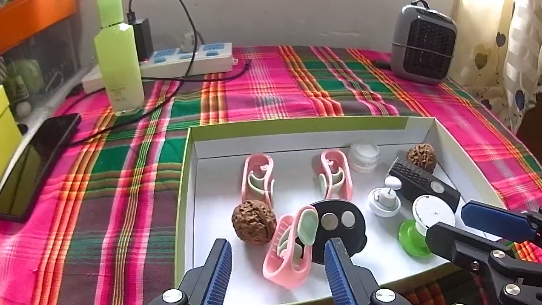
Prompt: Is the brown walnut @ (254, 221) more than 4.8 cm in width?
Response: no

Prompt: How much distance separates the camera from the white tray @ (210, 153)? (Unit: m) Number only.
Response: 0.220

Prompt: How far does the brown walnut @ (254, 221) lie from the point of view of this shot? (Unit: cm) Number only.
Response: 15.5

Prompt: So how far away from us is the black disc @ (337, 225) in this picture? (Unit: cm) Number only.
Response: 15.5

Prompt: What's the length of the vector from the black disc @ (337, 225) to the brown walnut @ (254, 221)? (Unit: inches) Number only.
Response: 2.0

